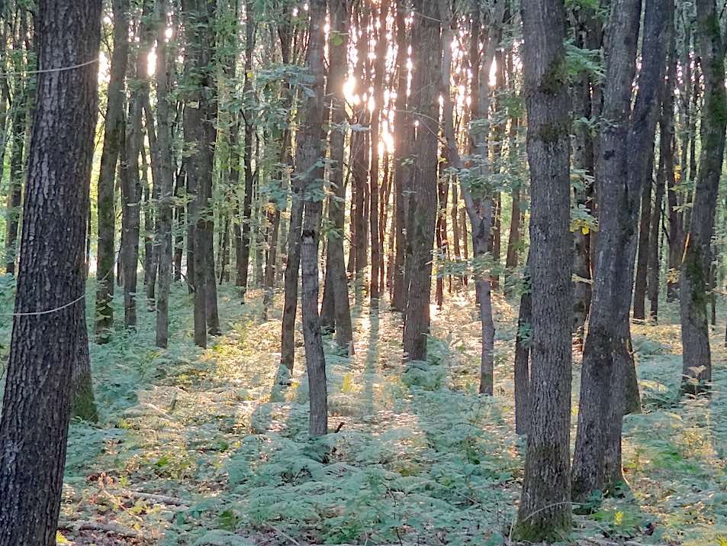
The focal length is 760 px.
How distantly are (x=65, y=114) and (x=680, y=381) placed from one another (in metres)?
13.3

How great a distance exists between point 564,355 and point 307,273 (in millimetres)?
4015

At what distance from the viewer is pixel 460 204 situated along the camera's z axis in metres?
38.7

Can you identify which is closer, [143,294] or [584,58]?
[584,58]

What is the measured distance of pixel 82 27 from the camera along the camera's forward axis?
4502 millimetres

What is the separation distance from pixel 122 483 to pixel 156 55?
374 inches

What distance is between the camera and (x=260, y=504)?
26.0ft

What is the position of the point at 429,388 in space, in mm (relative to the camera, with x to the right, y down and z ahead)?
(1251, 2195, 14555)

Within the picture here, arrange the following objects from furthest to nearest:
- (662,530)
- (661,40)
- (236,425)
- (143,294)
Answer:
1. (143,294)
2. (236,425)
3. (661,40)
4. (662,530)

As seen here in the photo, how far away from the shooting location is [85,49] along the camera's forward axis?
4502 millimetres

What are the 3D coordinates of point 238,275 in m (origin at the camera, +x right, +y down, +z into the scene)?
(-4.72, 0.08, 28.80)

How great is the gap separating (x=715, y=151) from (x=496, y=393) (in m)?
5.75

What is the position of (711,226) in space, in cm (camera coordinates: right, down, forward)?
(613, -82, 1342)

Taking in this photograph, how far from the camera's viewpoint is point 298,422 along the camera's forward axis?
1130 cm

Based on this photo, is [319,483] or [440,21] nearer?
[319,483]

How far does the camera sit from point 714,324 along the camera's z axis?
26561 millimetres

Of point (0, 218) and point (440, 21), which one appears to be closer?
point (440, 21)

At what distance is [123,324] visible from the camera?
1975 cm

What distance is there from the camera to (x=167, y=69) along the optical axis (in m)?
16.4

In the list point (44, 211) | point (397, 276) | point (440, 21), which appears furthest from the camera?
point (397, 276)

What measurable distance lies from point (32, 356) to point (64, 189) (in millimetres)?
975

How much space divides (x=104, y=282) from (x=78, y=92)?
12714 millimetres

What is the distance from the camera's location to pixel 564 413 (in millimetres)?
7106
